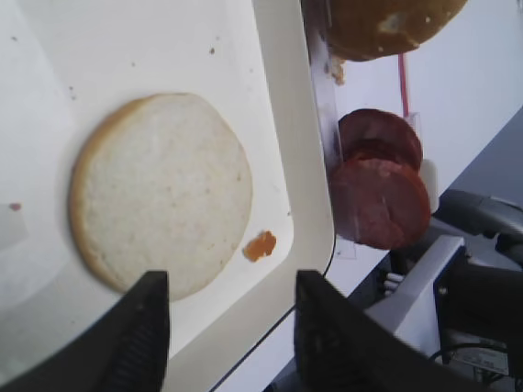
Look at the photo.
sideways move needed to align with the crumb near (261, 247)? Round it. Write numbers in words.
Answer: Right two centimetres
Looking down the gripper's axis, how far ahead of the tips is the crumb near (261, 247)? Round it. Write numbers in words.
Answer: Thirteen centimetres
